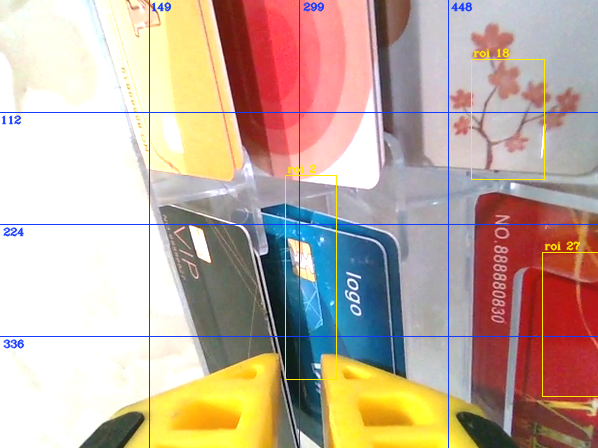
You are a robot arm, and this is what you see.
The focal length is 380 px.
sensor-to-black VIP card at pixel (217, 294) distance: 10.9 centimeters
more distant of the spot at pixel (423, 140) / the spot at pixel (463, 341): The spot at pixel (463, 341)
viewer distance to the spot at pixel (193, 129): 9.1 centimeters
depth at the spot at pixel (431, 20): 6.2 centimeters
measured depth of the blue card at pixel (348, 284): 8.6 centimeters
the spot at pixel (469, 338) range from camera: 9.1 centimeters
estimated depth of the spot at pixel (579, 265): 7.1 centimeters
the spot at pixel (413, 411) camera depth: 6.9 centimeters
